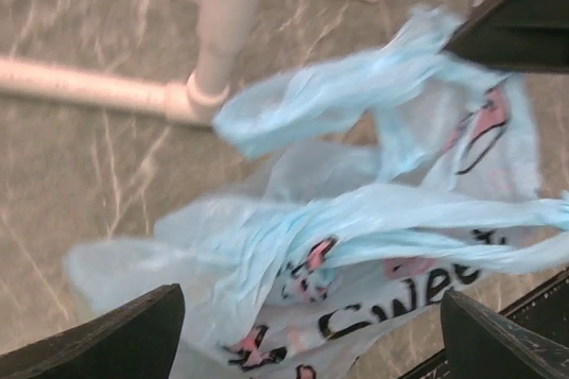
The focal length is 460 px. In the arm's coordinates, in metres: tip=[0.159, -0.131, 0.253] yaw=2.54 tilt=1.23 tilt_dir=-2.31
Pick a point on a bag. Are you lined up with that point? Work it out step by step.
Bag: pixel (313, 252)
Going straight down, the gripper lands at: (254, 331)
Offset right in the image ≈ 0.019 m
Offset up in the image ≈ 0.034 m
Image right, in the arm's axes = (cos(yaw), sin(yaw)) = (cos(2.54), sin(2.54)) = (-0.824, 0.566)
Image up, in the arm's axes = (-sin(yaw), cos(yaw)) = (-0.566, -0.824)
Move = offset right × image right + offset up × image up = 0.019 × (-0.824, 0.566) + 0.034 × (-0.566, -0.824) = (-0.035, -0.017) m
Goal = tip + move = (0.159, -0.131) + (-0.035, -0.017) = (0.124, -0.148) m
Distance to move = √((-0.035)² + (-0.017)²) = 0.039 m
Lined up (within 0.02 m)? 0.039 ≥ 0.02, so no
